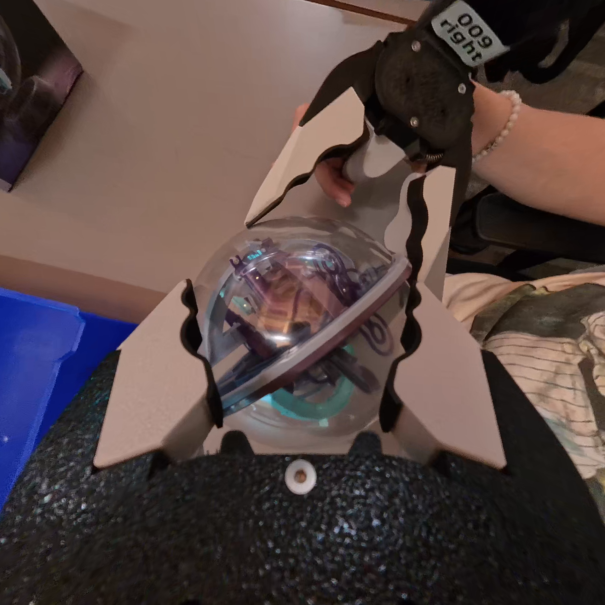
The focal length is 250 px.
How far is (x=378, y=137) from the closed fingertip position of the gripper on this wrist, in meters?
0.119

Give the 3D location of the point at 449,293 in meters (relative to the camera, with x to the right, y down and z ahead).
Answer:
(0.208, -0.013, 0.359)

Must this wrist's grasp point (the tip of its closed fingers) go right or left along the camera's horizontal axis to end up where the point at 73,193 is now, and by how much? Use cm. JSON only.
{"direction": "left", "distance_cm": 25.1}

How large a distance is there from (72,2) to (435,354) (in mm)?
551

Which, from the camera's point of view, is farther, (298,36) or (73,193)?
(298,36)

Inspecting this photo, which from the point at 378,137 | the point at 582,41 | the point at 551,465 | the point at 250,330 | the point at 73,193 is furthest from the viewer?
the point at 582,41

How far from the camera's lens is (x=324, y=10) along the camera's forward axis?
1.082 feet

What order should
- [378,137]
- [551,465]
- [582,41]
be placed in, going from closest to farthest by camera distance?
[551,465]
[378,137]
[582,41]

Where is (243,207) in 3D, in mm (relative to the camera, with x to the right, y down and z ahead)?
(-67, -108, 288)

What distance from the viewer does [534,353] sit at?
10.03 inches

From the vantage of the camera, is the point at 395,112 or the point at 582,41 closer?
the point at 395,112

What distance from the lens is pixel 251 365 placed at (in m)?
0.114

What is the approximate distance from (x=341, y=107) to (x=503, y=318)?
295mm

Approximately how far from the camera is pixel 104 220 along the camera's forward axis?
0.907 ft

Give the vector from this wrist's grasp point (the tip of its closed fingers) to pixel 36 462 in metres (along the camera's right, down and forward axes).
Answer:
(-0.058, 0.049, -0.097)

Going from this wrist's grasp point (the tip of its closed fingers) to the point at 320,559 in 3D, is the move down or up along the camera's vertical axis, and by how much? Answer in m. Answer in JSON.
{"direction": "down", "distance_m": 0.055}

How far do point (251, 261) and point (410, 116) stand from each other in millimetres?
137

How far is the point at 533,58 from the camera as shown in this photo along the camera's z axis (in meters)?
0.655

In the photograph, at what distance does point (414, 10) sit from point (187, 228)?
16.53 inches

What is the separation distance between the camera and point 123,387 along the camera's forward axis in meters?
0.072

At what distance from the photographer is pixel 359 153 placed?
0.197m

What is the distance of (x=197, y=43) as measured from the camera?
1.024 ft

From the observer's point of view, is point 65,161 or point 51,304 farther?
point 65,161

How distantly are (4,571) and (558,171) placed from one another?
43.5 cm

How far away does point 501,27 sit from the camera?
0.127 meters

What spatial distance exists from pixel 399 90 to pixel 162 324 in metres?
0.187

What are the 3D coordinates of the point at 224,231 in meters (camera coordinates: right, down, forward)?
(-0.087, -0.079, 0.283)
